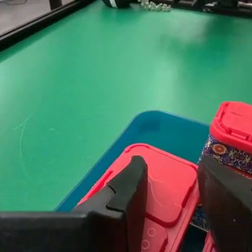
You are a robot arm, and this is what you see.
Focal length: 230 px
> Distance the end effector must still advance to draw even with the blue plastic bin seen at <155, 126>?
0.124 m.
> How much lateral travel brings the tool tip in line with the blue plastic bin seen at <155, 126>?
Left 0.005 m.
